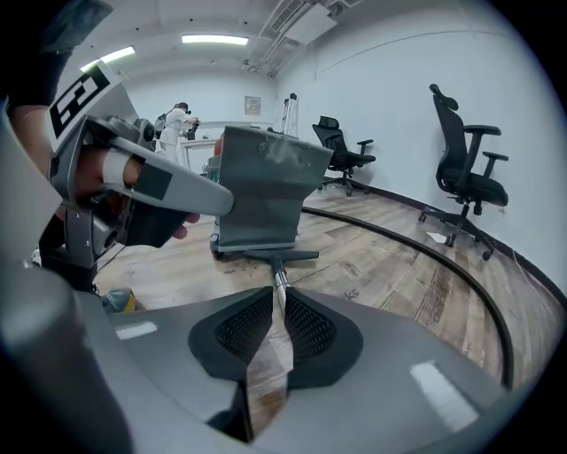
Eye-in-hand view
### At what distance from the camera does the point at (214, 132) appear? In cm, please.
297.0 cm from the camera.

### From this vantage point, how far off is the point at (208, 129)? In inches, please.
I'd estimate 113.1 in.

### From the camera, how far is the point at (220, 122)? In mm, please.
2912 mm or so.

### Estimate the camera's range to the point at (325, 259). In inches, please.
The depth is 19.2 in.

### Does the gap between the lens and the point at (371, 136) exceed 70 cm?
yes

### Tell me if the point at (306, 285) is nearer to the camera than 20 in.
yes

